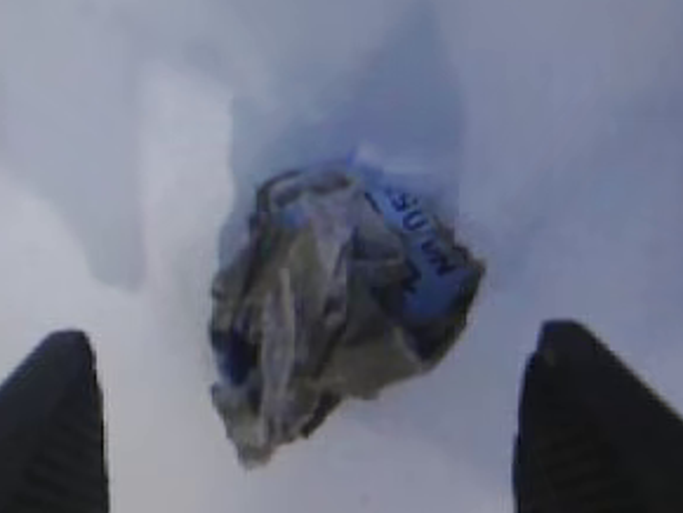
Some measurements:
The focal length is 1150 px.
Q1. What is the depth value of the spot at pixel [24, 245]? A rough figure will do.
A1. 14 cm

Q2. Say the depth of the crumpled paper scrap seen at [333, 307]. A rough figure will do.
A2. 13 cm

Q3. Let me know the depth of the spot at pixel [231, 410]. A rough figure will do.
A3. 13 cm

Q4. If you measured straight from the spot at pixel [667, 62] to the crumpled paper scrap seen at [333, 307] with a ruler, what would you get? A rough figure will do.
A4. 4 cm

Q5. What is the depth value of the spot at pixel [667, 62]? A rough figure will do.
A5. 12 cm

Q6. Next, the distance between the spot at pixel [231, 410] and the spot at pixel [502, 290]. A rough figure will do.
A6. 3 cm

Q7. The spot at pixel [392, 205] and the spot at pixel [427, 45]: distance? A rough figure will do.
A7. 2 cm

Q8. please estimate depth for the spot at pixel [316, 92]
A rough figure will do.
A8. 13 cm

